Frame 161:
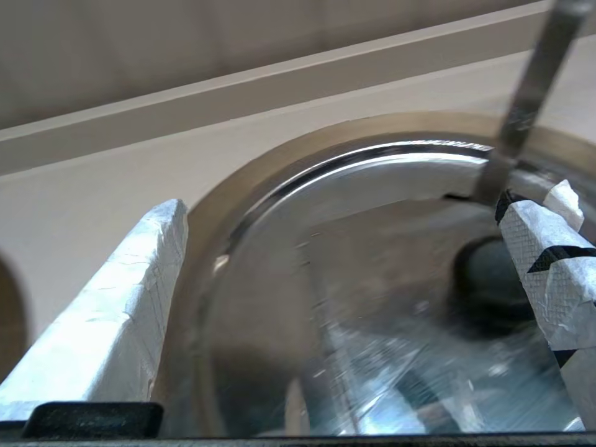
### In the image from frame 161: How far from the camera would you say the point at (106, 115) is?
The depth is 29.1 cm.

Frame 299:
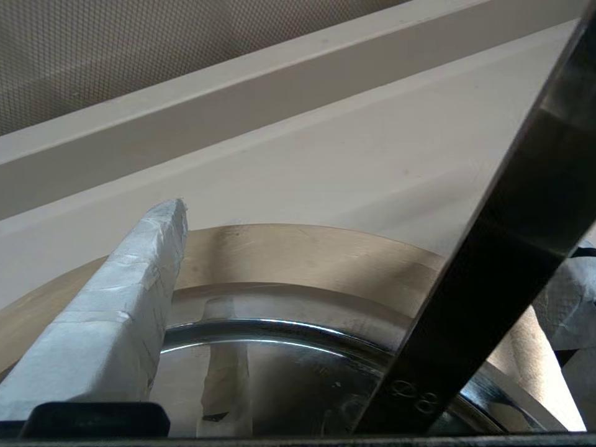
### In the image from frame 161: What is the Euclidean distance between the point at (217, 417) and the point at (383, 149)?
Somewhere around 18.0 cm.

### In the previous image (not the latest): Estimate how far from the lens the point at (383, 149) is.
The depth is 25.7 cm.

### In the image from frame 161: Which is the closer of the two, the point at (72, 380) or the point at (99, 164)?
The point at (72, 380) is the nearer one.

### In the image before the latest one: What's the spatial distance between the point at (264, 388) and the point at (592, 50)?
I'd say 32.1 cm.

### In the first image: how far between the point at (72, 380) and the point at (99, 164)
approx 26.4 cm

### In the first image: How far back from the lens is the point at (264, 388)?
The depth is 17.5 cm.

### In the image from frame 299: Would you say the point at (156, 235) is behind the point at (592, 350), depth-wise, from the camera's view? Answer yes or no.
Yes

